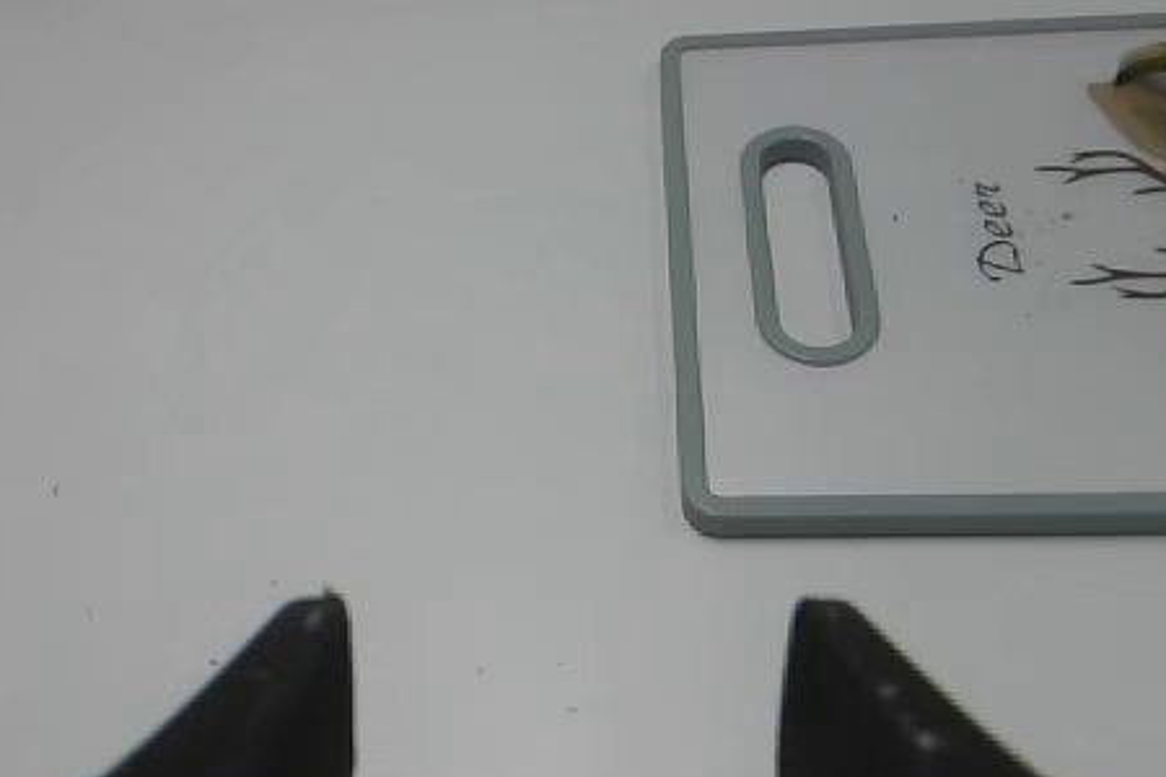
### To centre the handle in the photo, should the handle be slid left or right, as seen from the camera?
Left

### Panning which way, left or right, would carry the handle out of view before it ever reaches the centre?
Left

